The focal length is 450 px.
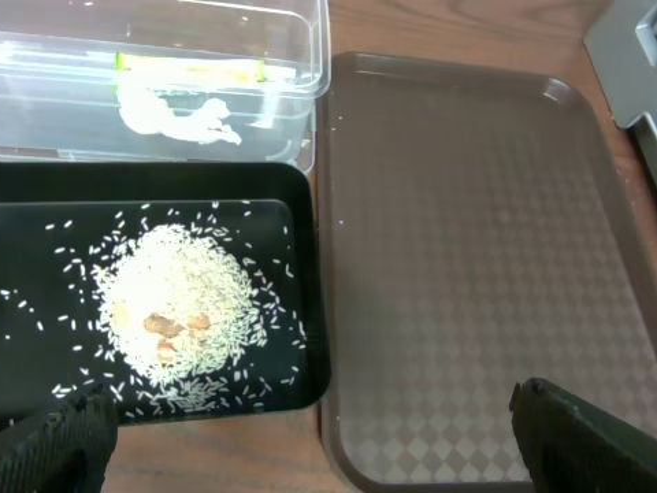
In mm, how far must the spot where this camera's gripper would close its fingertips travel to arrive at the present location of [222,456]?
231

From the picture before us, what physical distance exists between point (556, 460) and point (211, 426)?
263mm

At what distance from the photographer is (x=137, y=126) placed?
1.124 feet

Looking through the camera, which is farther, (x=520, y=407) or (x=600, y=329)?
(x=600, y=329)

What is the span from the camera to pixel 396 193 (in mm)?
405

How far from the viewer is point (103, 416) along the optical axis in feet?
0.294

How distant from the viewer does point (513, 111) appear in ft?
1.578

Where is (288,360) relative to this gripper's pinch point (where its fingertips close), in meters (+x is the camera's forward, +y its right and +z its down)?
(0.227, -0.025, 0.049)

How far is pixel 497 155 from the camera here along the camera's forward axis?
44.8 cm

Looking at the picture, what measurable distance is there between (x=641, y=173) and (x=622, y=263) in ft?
0.406

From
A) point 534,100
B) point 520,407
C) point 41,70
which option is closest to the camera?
point 520,407

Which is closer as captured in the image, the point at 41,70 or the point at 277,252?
the point at 41,70

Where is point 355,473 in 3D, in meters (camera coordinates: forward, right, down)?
(0.297, 0.018, 0.152)

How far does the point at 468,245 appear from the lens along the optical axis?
0.394m

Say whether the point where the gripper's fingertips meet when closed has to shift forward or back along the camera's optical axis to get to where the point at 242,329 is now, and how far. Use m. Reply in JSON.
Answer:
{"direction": "forward", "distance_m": 0.230}

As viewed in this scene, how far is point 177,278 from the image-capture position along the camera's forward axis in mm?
330

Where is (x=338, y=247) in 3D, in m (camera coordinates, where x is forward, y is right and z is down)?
(0.370, 0.008, 0.001)

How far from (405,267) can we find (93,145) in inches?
10.93

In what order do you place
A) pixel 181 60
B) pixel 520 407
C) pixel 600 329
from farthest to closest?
pixel 181 60
pixel 600 329
pixel 520 407

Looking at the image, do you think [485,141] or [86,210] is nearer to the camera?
[86,210]

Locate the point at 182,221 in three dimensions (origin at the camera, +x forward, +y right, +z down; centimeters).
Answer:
(35.5, -11.8, -2.0)

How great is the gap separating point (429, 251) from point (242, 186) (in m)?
0.166

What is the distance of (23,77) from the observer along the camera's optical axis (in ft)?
0.942

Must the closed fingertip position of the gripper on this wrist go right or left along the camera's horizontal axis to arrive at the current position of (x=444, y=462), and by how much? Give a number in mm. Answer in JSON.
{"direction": "right", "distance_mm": 85}

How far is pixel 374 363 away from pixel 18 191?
30.2 cm

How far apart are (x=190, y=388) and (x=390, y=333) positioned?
0.152 meters

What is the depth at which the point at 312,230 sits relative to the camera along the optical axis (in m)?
0.332
